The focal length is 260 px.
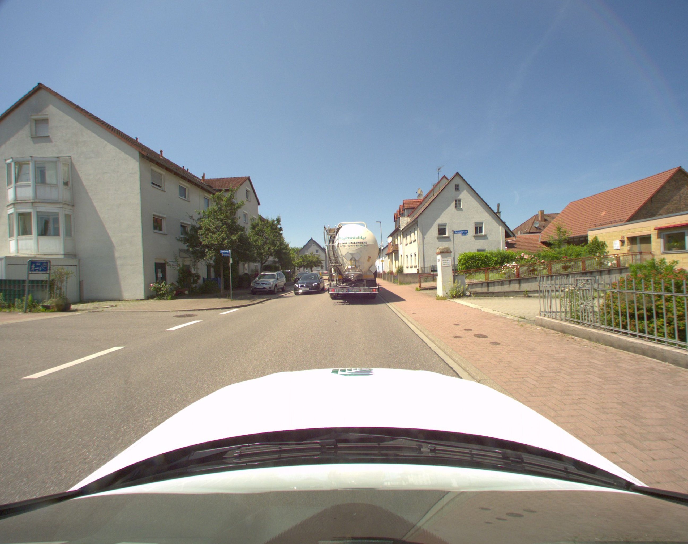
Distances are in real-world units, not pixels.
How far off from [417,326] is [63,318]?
11.8 meters

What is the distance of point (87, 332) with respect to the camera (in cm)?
700

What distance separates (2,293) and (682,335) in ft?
69.1

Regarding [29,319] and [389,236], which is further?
[389,236]

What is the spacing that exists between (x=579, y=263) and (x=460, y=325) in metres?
17.5

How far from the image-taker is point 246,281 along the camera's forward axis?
964 inches

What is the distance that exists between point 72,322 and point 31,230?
39.3 feet

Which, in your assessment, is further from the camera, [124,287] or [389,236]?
[389,236]

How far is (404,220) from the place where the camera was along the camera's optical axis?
118 ft

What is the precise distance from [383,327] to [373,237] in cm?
597

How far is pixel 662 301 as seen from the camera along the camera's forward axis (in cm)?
431

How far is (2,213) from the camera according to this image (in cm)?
1465

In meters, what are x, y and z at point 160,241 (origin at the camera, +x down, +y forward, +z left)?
(-1.79, 15.87, 11.63)

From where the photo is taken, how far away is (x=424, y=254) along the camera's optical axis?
27.7 meters

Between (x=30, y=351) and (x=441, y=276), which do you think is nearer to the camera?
(x=30, y=351)

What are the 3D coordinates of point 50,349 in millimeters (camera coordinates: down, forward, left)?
(1664, 5468, 6331)

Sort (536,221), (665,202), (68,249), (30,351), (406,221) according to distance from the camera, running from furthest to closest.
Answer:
(536,221) > (406,221) > (665,202) > (68,249) > (30,351)

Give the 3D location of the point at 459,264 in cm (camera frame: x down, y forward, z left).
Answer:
(-57, 2336, -1004)

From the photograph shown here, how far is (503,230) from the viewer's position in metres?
27.1

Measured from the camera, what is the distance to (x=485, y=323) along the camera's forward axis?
658 cm

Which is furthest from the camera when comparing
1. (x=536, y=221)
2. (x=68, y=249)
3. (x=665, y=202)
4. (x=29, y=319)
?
(x=536, y=221)

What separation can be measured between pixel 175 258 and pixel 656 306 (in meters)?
21.0

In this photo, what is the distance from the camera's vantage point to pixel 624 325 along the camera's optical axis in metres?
4.34
